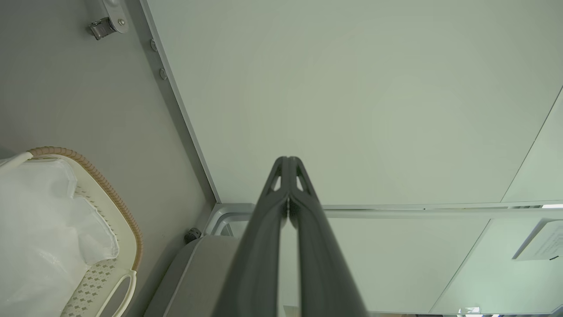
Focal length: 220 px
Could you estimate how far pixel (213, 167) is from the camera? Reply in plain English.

Pixel (213, 167) sits 83.9 centimeters from the camera.

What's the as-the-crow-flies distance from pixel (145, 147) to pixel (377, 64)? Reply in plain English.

A string stretched from pixel (145, 147) to pixel (377, 64) would measure 69.7 centimeters.

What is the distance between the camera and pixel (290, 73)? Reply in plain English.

The camera sees pixel (290, 73) at a depth of 60.3 centimeters.

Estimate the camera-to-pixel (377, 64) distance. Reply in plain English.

The camera sees pixel (377, 64) at a depth of 56.0 centimeters.

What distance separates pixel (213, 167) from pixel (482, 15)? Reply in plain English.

Pixel (213, 167) and pixel (482, 15) sit about 89.8 centimeters from each other.

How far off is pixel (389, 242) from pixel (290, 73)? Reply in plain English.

A string stretched from pixel (290, 73) to pixel (389, 242) would measure 88.3 centimeters.

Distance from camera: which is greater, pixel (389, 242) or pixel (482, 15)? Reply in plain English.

Of pixel (389, 242) and pixel (482, 15), the one sitting further away is pixel (389, 242).

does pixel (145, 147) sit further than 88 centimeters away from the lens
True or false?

false

